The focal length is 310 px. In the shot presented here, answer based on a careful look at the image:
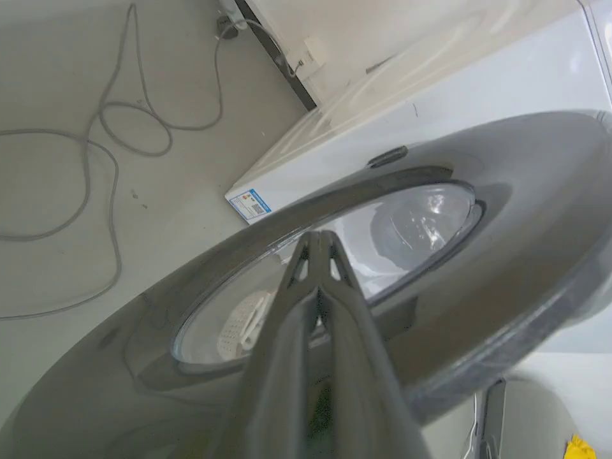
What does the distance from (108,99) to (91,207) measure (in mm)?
241

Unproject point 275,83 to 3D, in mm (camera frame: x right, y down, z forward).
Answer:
(-104, -483, 1023)

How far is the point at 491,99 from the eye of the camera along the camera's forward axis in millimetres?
356

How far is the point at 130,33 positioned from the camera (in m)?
0.727

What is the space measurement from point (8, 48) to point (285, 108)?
0.671 metres

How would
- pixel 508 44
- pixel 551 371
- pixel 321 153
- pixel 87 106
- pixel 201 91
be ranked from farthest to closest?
pixel 551 371
pixel 201 91
pixel 87 106
pixel 321 153
pixel 508 44

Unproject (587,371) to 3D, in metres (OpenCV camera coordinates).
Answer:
(1.077, 0.550, 1.100)

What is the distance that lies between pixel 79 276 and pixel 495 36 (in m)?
0.767

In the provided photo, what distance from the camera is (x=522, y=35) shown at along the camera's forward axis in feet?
1.057

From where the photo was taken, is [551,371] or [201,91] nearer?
[201,91]

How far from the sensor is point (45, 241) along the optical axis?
1.809 feet

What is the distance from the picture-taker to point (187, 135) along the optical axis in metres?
0.774

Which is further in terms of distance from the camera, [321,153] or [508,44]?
[321,153]

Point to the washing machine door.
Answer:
(525,210)

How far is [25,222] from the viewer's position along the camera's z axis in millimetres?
538

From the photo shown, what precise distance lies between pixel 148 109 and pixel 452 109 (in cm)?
65.6

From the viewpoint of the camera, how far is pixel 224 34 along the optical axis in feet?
3.016

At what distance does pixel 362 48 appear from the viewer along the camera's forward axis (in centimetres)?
91.6
